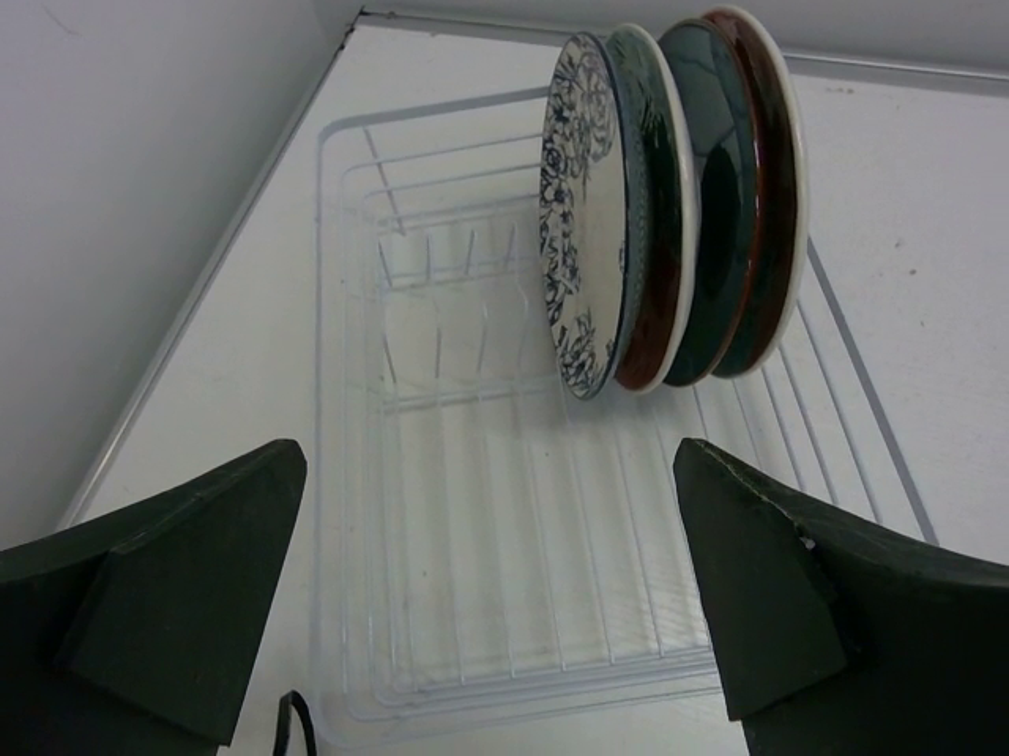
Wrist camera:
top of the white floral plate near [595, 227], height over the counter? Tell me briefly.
Its top is 21.0 cm up.

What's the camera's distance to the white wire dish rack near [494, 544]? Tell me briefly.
The white wire dish rack near [494, 544] sits about 41.4 cm away.

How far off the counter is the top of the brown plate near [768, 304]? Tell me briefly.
It reaches 21.9 cm.

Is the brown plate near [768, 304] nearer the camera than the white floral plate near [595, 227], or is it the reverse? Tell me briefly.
The brown plate, it seems.

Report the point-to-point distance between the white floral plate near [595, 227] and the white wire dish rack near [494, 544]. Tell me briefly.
Roughly 21.5 cm in a straight line.

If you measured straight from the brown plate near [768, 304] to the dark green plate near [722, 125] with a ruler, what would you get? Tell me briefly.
About 8.8 cm.

